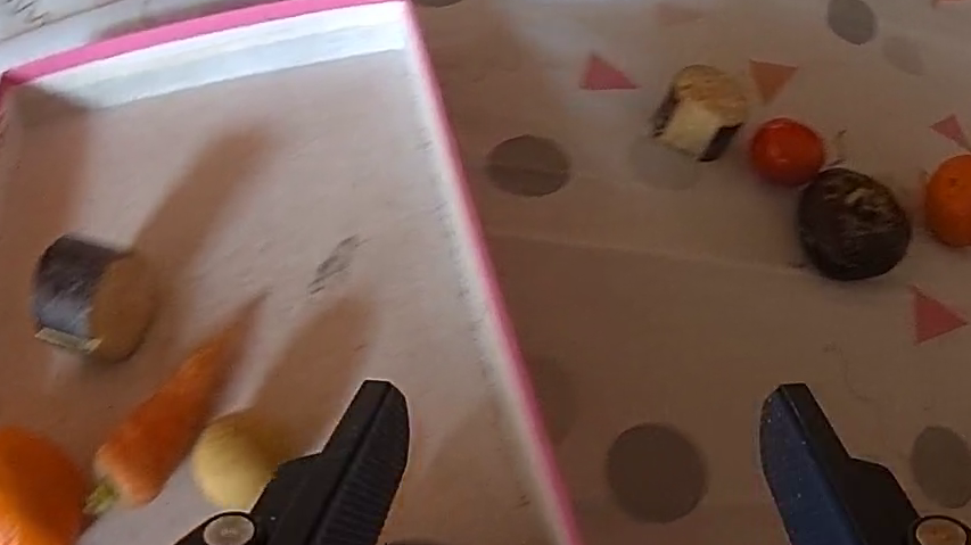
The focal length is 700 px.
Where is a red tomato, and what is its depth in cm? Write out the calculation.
Position in the image: (787, 153)
Opposite edges: (750, 143), (824, 162)
Apparent size = √((824 − 750)² + (162 − 143)²) = 76 px
Real size ≈ 3.0 cm
Depth = focal length × real size / apparent size = 700 × 3.0 / 76 = 27.6 cm
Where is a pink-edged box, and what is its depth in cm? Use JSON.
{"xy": [274, 153], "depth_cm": 24.1}
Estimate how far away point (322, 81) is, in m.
0.27
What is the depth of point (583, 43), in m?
0.31
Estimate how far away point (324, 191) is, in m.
0.23
